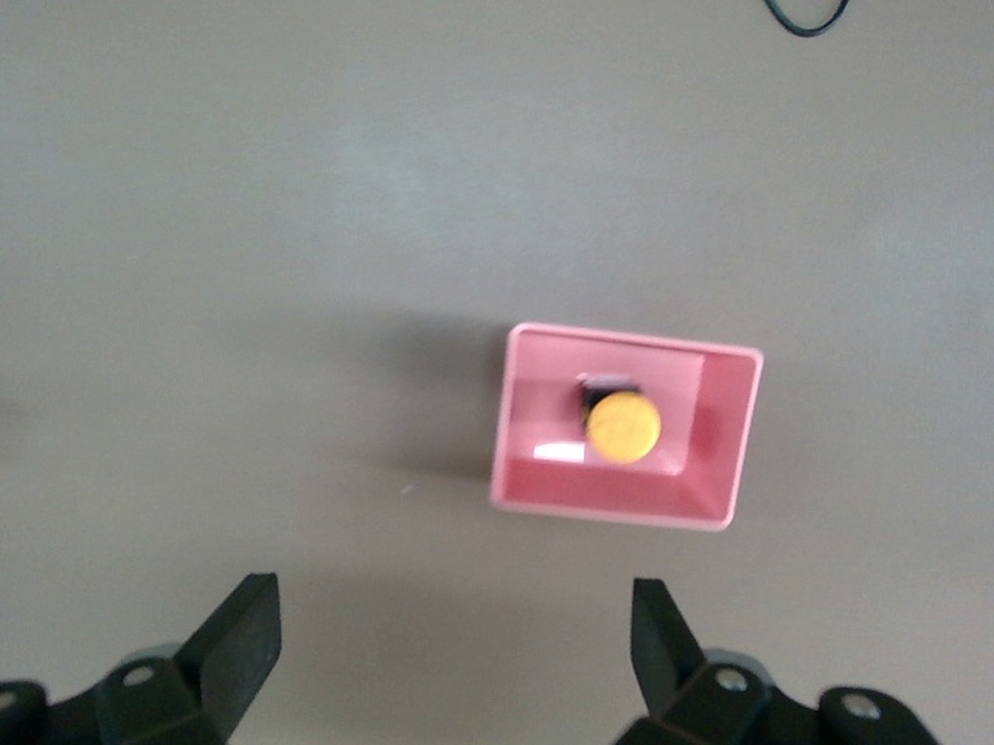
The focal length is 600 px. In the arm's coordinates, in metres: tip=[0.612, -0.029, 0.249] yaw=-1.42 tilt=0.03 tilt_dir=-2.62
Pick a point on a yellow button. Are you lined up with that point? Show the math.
Yellow button: pixel (623, 422)
Spot straight below the gripper: (477, 408)
Error right in the picture ≈ 0.082 m
Error up in the picture ≈ 0.007 m, ignoring height (the point only appears below the landing spot because of the viewpoint)
Picture right, in the arm's axes = (cos(yaw), sin(yaw)) = (cos(-1.42), sin(-1.42)) = (0.150, -0.989)
Picture up, in the arm's axes = (-sin(yaw), cos(yaw)) = (0.989, 0.150)
Move = error right * picture right + error up * picture up = 0.082 * (0.150, -0.989) + 0.007 * (0.989, 0.150) = (0.019, -0.080) m
New position = tip + move = (0.612, -0.029) + (0.019, -0.080) = (0.631, -0.109) m
Distance to move = sqrt(0.019^2 + (-0.080)^2) = 0.082 m
Lined up (within 0.02 m)? 0.082 >= 0.02, so no
